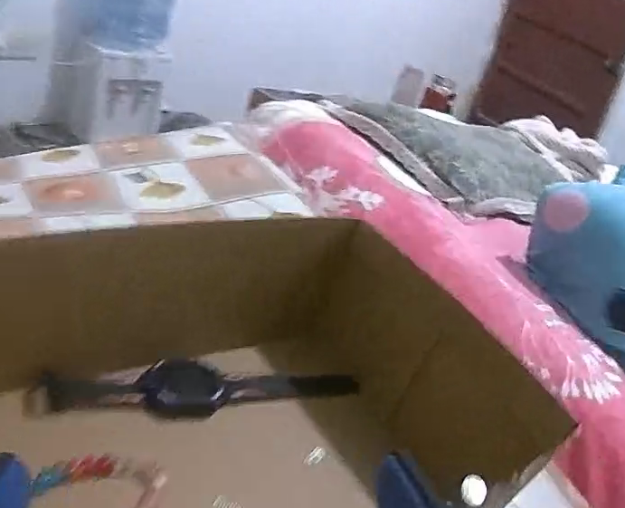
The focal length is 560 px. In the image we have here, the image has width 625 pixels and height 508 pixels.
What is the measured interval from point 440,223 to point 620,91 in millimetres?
2374

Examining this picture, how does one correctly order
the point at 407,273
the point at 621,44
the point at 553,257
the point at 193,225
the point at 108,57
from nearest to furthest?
the point at 193,225
the point at 407,273
the point at 553,257
the point at 108,57
the point at 621,44

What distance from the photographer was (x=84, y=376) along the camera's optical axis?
330mm

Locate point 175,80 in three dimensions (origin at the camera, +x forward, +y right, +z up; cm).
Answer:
(197.1, -48.6, 65.9)

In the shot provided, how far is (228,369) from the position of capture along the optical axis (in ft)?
1.26

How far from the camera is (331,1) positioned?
7.104 feet

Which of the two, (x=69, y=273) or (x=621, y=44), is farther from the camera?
(x=621, y=44)

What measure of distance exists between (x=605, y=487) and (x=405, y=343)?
24.6 cm

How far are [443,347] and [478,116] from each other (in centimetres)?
295.3

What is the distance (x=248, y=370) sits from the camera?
391 millimetres

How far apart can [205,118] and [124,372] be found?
1.91 metres

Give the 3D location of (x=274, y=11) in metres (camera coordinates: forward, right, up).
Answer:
(2.040, -0.114, 0.952)

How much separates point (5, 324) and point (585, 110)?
2.89m

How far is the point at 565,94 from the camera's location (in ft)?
8.60

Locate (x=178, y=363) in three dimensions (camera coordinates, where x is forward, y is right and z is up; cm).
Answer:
(35.3, -8.7, -7.2)

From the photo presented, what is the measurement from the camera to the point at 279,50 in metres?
2.15

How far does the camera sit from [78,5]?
1.61 metres

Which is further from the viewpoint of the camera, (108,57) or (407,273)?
(108,57)

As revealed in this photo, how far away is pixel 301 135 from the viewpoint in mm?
781

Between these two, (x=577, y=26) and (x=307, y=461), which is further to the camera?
(x=577, y=26)

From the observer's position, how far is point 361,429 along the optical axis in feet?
1.25

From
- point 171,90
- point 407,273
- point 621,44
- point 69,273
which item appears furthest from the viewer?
point 621,44

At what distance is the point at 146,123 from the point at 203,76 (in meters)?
0.35
